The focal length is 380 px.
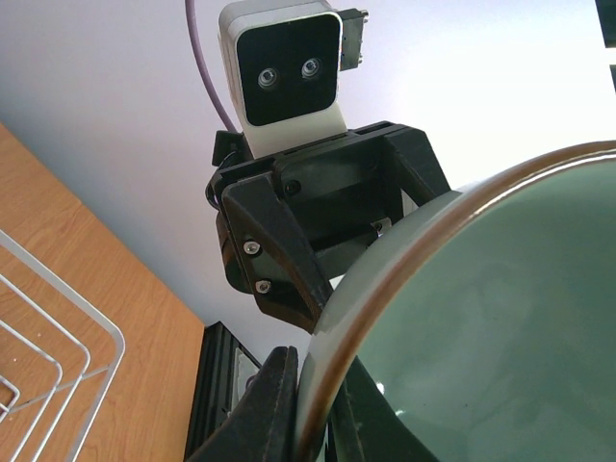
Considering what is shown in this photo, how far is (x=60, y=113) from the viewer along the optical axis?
2.063 ft

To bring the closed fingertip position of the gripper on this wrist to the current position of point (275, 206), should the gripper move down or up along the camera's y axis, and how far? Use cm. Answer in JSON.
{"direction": "up", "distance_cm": 4.5}

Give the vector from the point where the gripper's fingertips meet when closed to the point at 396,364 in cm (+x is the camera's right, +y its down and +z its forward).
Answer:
(3.0, 1.0, 3.3)

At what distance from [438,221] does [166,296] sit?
0.710 m

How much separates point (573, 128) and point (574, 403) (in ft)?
2.608

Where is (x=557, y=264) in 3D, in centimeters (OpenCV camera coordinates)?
(7.9, 1.0, 11.7)

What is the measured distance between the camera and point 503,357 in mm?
131

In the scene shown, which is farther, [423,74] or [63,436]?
[423,74]

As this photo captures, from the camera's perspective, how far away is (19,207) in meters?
0.507

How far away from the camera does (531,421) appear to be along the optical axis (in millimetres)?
129

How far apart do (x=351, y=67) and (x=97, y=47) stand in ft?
2.004

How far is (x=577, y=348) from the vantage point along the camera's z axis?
0.123m

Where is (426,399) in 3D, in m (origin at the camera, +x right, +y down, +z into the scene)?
(0.042, 0.058, 0.130)

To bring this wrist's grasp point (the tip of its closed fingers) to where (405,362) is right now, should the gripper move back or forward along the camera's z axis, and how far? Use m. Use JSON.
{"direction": "forward", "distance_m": 0.035}

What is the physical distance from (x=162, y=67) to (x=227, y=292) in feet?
1.471

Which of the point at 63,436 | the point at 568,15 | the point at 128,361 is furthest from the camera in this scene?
the point at 568,15

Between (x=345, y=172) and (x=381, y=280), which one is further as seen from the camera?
(x=345, y=172)

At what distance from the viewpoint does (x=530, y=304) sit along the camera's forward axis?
125 mm

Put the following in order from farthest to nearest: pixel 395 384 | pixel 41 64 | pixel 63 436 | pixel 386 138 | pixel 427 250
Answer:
pixel 41 64 → pixel 63 436 → pixel 386 138 → pixel 395 384 → pixel 427 250

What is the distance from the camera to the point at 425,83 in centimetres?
65.8

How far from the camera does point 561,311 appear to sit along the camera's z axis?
123 mm

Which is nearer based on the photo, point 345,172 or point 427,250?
point 427,250

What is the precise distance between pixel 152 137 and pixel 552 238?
0.675 metres

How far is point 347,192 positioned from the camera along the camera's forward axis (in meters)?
0.186

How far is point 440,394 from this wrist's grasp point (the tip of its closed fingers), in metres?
0.062

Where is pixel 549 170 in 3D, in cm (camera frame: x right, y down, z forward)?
(5.0, -1.3, 7.6)

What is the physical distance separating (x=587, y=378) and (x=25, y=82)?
30.93 inches
